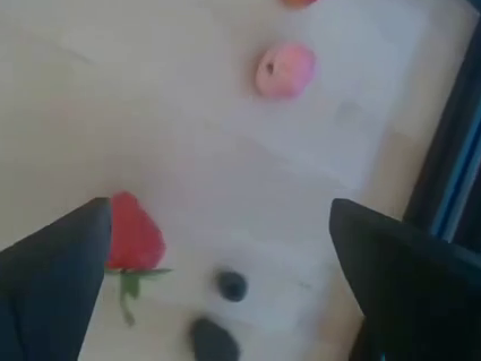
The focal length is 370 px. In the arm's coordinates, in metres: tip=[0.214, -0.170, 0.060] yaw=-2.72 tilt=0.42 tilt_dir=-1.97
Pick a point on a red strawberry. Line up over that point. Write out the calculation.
Red strawberry: pixel (132, 238)
Spot straight below the gripper: (170, 184)
Gap right in the image: about -0.020 m
Gap up in the image: about -0.022 m
Image right, in the arm's axes = (cos(yaw), sin(yaw)) = (cos(-2.72), sin(-2.72)) = (-0.912, -0.409)
Image up, in the arm's axes = (-sin(yaw), cos(yaw)) = (0.409, -0.912)
Move = gap right * image right + gap up * image up = -0.020 * (-0.912, -0.409) + (-0.022) * (0.409, -0.912) = (0.009, 0.028) m
Goal = tip + move = (0.214, -0.170) + (0.009, 0.028) = (0.223, -0.142) m
Length of the move = sqrt(0.009^2 + 0.028^2) = 0.029 m
Lined up before the move (within 0.02 m)? 0.029 >= 0.02, so no
